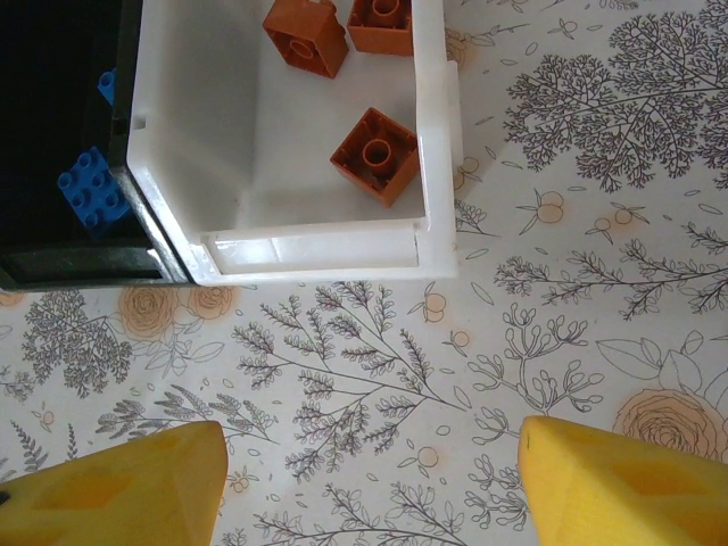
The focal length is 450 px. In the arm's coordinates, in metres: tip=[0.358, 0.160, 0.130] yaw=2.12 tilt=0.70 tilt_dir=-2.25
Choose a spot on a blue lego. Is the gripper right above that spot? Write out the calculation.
Blue lego: pixel (94, 196)
Going straight down, the gripper lands at: (439, 400)
Gap right in the image ≈ -0.179 m
Gap up in the image ≈ 0.111 m
Image right, in the arm's axes = (cos(yaw), sin(yaw)) = (cos(2.12), sin(2.12)) = (-0.522, 0.853)
Image up, in the arm's axes = (-sin(yaw), cos(yaw)) = (-0.853, -0.522)
Move = gap right × image right + gap up × image up = -0.179 × (-0.522, 0.853) + 0.111 × (-0.853, -0.522) = (-0.001, -0.211) m
Goal = tip + move = (0.358, 0.160) + (-0.001, -0.211) = (0.357, -0.051) m
Distance to move = √((-0.001)² + (-0.211)²) = 0.211 m
Lined up (within 0.02 m)? 0.211 ≥ 0.02, so no
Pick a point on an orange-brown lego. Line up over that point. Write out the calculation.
Orange-brown lego: pixel (304, 29)
Going straight down, the gripper lands at: (439, 400)
Gap right in the image ≈ -0.049 m
Gap up in the image ≈ 0.174 m
Image right, in the arm's axes = (cos(yaw), sin(yaw)) = (cos(2.12), sin(2.12)) = (-0.522, 0.853)
Image up, in the arm's axes = (-sin(yaw), cos(yaw)) = (-0.853, -0.522)
Move = gap right × image right + gap up × image up = -0.049 × (-0.522, 0.853) + 0.174 × (-0.853, -0.522) = (-0.123, -0.133) m
Goal = tip + move = (0.358, 0.160) + (-0.123, -0.133) = (0.235, 0.027) m
Distance to move = √((-0.123)² + (-0.133)²) = 0.181 m
Lined up to begin with (within 0.02 m)? 0.181 ≥ 0.02, so no
